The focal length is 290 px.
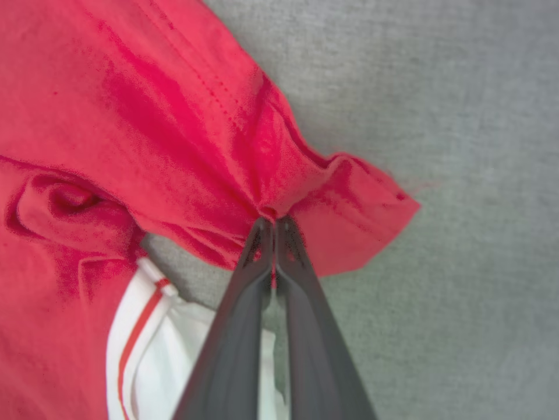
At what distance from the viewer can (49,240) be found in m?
0.115

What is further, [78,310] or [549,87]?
[78,310]

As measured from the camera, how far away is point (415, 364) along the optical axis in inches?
4.89

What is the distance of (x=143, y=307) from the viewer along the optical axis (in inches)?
4.32

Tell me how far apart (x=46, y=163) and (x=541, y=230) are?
0.195 m

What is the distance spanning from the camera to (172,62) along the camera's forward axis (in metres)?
0.098

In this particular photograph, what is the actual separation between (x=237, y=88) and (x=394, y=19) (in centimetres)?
6.0

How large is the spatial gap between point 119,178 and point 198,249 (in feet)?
0.132

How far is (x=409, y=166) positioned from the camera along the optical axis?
0.107 metres

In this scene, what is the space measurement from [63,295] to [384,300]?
0.138 metres

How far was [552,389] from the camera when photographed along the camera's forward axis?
0.124 meters

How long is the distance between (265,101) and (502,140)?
0.287 feet

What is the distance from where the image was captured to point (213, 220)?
0.347 ft

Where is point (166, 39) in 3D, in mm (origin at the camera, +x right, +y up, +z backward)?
(-40, 60, -97)

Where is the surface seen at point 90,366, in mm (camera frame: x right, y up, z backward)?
(-85, -70, -122)

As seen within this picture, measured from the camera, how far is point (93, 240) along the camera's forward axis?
107mm

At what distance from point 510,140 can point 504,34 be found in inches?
1.46

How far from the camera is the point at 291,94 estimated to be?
4.08 inches

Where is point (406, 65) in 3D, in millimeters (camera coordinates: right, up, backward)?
(45, 51, -100)
